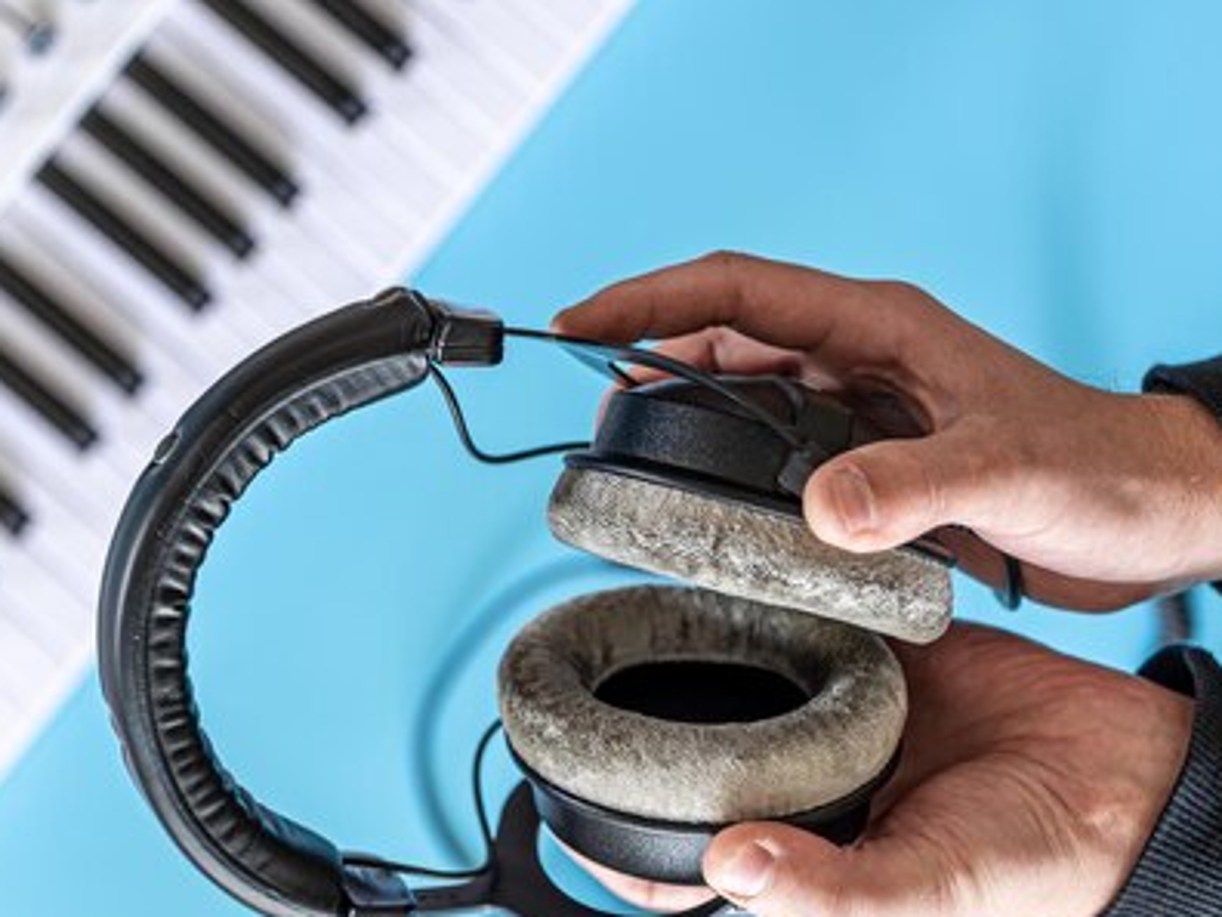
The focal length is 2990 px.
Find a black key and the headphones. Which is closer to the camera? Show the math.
Black key: pixel (57, 316), depth ≈ 112.4 cm
Headphones: pixel (575, 671), depth ≈ 84.2 cm
Comparison: 84.2 < 112.4
Closer to the camera: headphones
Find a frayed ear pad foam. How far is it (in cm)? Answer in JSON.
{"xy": [748, 554], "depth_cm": 79.1}
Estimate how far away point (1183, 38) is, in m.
1.189
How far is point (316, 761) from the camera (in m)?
1.201
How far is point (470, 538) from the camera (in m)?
1.205
